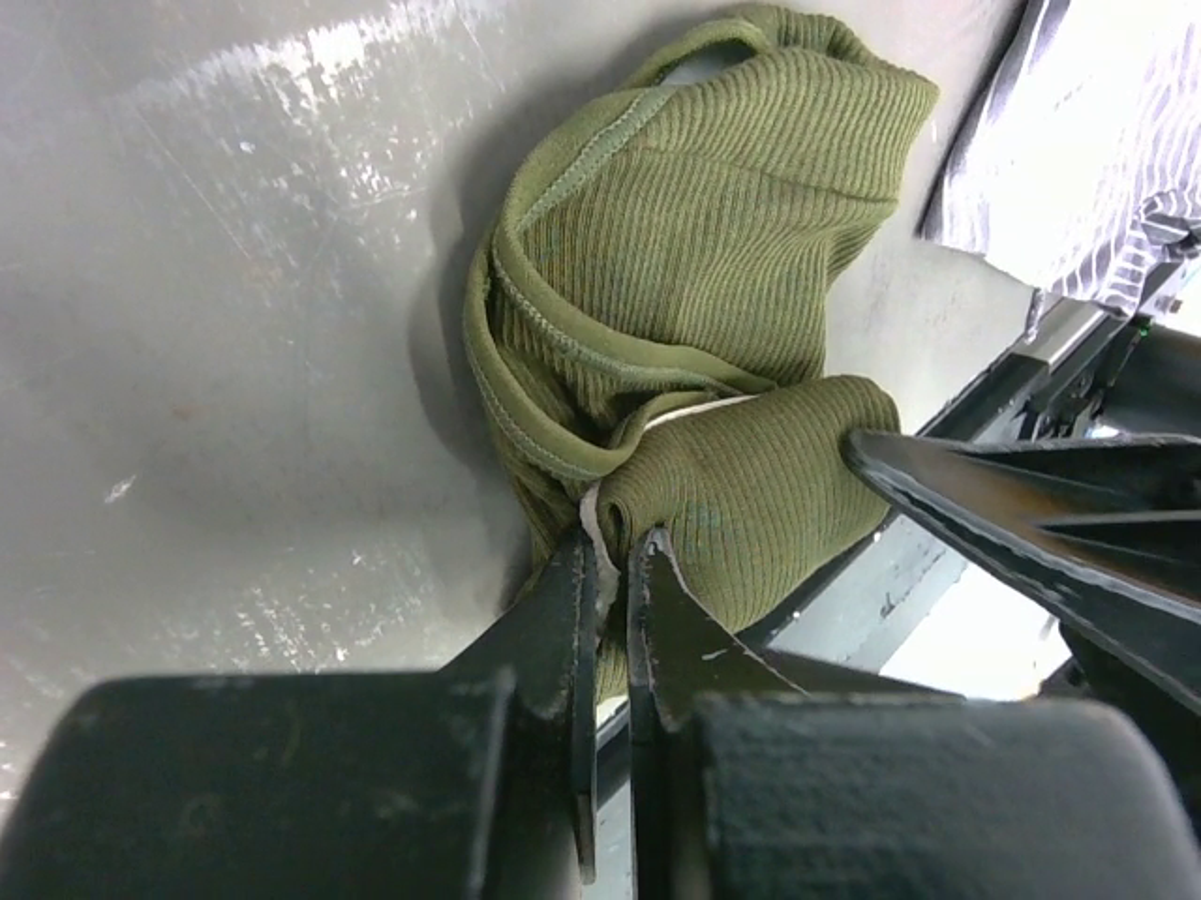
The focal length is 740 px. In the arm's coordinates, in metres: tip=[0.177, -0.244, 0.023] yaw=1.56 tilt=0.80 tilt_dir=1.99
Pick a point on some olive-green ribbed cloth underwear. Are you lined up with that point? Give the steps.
Olive-green ribbed cloth underwear: pixel (668, 242)
Going straight down, the gripper lands at: (567, 511)
Gap right in the picture ≈ 0.017 m
Gap up in the picture ≈ 0.057 m
Picture right, in the arm's axes = (cos(yaw), sin(yaw)) = (cos(1.56), sin(1.56)) = (0.011, 1.000)
Picture up, in the arm's axes = (-sin(yaw), cos(yaw)) = (-1.000, 0.011)
Move = gap right × picture right + gap up × picture up = 0.017 × (0.011, 1.000) + 0.057 × (-1.000, 0.011) = (-0.057, 0.018) m
New position = tip + move = (0.177, -0.244) + (-0.057, 0.018) = (0.120, -0.226) m
Distance to move = √((-0.057)² + 0.018²) = 0.060 m
Lined up (within 0.02 m)? 0.060 ≥ 0.02, so no
